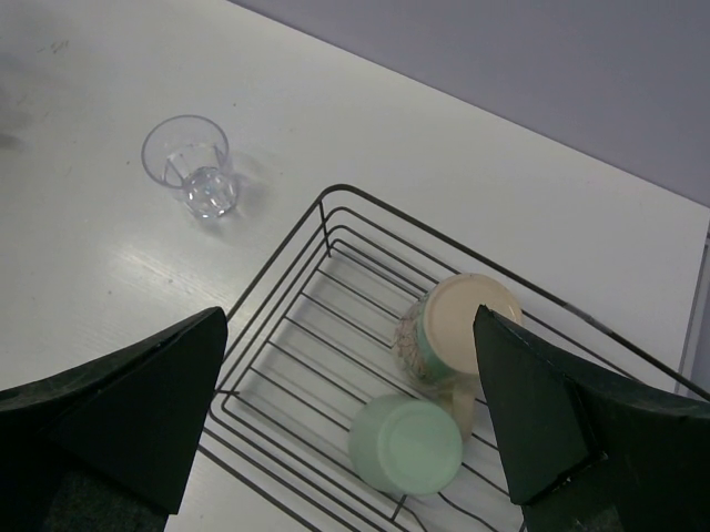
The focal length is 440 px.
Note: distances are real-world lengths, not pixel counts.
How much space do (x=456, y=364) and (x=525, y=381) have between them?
0.207m

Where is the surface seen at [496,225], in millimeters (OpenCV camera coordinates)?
(159, -46, 520)

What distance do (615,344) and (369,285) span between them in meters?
0.282

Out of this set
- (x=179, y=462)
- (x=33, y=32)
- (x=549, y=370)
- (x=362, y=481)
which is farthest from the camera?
(x=33, y=32)

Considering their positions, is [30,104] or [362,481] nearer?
[362,481]

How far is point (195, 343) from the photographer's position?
0.409 feet

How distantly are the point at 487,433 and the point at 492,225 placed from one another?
234mm

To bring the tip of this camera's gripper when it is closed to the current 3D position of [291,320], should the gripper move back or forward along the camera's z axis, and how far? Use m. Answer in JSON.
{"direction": "forward", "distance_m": 0.315}

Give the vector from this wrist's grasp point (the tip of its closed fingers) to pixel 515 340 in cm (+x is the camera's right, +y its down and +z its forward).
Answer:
(4.4, 0.1, -3.8)

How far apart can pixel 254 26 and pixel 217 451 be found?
0.535 metres

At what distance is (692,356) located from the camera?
49.7 cm

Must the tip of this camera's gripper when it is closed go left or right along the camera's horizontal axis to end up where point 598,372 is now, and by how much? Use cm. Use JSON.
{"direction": "right", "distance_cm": 5.5}

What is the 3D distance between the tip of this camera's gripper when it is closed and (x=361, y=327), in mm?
326

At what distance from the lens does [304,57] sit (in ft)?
1.900

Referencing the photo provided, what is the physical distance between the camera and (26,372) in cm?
43.4

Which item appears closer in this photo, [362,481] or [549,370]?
[549,370]

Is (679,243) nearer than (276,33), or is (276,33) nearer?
(679,243)

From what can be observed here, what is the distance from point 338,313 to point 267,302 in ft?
0.255

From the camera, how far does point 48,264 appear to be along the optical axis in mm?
470

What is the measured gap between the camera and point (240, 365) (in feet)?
1.478

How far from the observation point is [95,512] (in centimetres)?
8.1

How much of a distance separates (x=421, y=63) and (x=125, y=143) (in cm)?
37.7

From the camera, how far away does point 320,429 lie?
1.425 ft

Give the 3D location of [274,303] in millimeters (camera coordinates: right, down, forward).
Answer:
(-97, 43, 474)

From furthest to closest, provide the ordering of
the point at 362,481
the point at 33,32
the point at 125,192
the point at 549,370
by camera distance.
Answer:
the point at 33,32
the point at 125,192
the point at 362,481
the point at 549,370

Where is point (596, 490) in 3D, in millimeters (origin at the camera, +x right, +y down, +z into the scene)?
(39, 38, 72)

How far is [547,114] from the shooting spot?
0.533 meters
